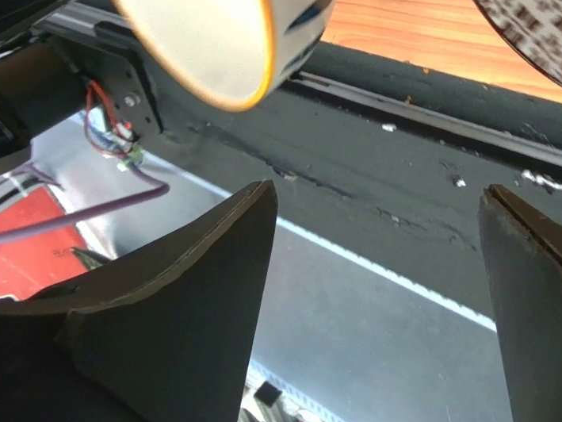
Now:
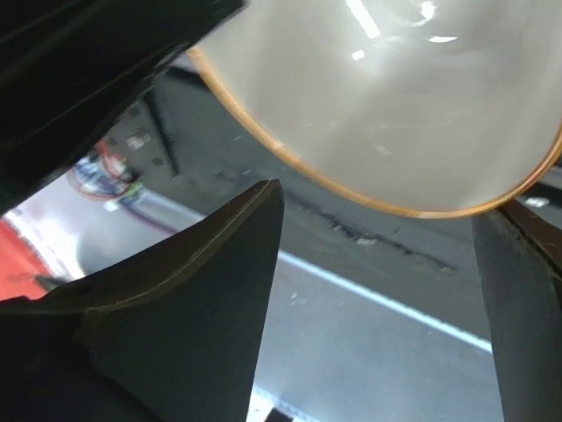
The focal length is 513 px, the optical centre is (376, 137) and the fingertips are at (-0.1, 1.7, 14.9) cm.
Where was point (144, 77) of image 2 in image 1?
[58, 0]
